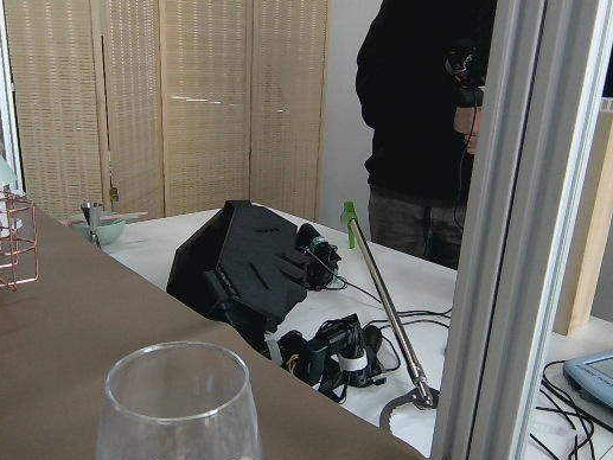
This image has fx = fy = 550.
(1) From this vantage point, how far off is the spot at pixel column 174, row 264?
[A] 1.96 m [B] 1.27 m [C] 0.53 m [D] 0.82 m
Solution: [D]
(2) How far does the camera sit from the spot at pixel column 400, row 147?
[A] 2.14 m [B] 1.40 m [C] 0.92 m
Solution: [B]
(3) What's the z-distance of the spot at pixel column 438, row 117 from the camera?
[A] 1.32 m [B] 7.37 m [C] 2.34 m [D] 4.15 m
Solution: [A]
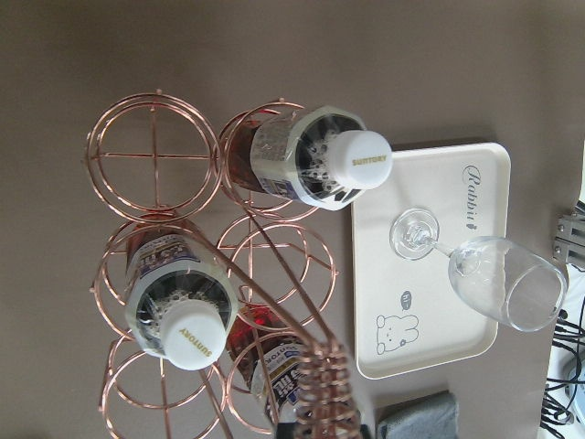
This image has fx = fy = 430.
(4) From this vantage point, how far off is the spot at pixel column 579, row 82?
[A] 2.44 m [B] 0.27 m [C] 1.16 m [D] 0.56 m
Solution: [D]
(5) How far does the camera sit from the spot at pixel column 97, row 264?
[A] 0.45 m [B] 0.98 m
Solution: [A]
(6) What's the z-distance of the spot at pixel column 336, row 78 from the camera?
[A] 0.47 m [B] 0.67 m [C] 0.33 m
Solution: [A]
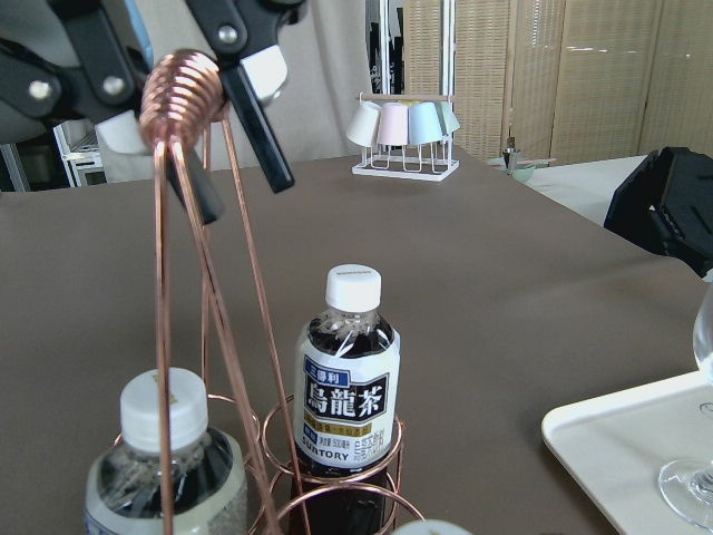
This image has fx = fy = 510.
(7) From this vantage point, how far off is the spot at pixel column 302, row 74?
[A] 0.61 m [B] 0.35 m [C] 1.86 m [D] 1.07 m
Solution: [C]
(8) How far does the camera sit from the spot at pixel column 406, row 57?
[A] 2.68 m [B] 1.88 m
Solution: [B]
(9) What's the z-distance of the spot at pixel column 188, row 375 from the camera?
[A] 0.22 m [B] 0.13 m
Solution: [A]
